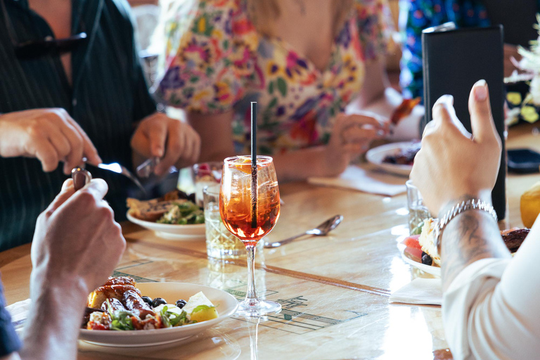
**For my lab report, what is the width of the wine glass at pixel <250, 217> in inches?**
2.6 in

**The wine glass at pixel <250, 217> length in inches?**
7.3 in

